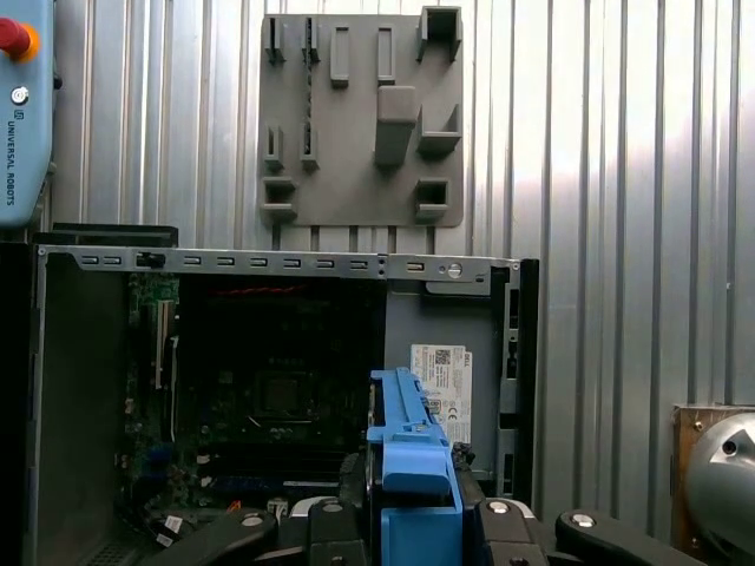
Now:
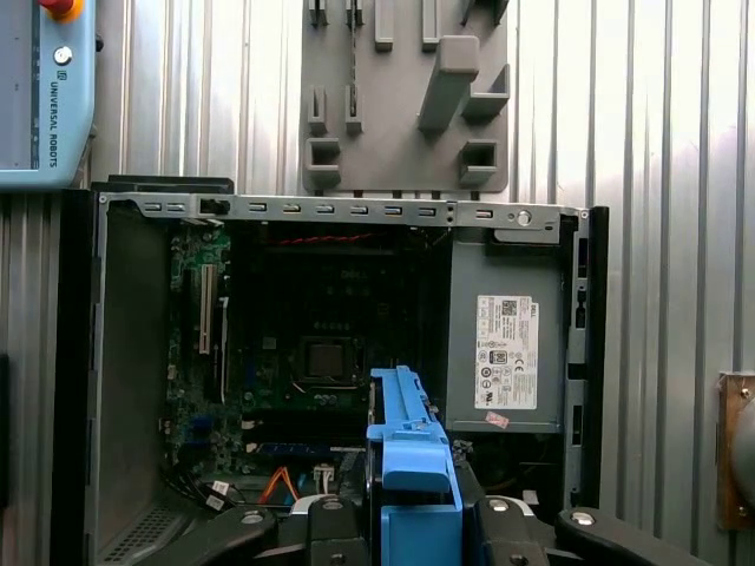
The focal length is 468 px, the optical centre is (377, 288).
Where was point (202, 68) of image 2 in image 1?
[161, 105]
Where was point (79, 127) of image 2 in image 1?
[36, 166]
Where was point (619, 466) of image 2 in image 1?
[574, 498]
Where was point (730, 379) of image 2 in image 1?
[684, 412]
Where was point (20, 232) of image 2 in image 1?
out of view
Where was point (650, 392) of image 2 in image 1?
[605, 424]
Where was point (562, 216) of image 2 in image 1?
[492, 268]
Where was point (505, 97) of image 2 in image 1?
[457, 135]
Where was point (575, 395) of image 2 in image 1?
[506, 444]
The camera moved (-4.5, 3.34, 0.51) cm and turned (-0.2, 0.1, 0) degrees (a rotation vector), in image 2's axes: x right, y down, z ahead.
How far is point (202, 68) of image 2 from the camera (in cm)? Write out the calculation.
Match in image 1: (161, 105)
Lens distortion: small
Corrected for the turn = (161, 105) rotated by (0.2, -0.1, 0) degrees = (160, 103)
Disparity in x = 160 − 202 = -42 px
Pixels from centre = 160 − 377 = -217 px
Depth = (focal length × move right − pixels from centre × move ahead) ÷ disparity = (468 × (-4.5) − (-217) × 0.51) ÷ (-42) = (-2106 − (-110.67)) ÷ (-42) = -1995.33 ÷ (-42) = 47.5 cm
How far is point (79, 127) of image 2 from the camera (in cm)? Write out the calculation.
Match in image 1: (36, 166)
Lens distortion: small
Corrected for the turn = (36, 166) rotated by (0.2, -0.1, 0) degrees = (34, 164)
Disparity in x = 34 − 79 = -45 px
Pixels from centre = 34 − 377 = -343 px
Depth = (focal length × move right − pixels from centre × move ahead) ÷ disparity = (468 × (-4.5) − (-343) × 0.51) ÷ (-45) = (-2106 − (-174.93)) ÷ (-45) = -1931.07 ÷ (-45) = 42.9 cm
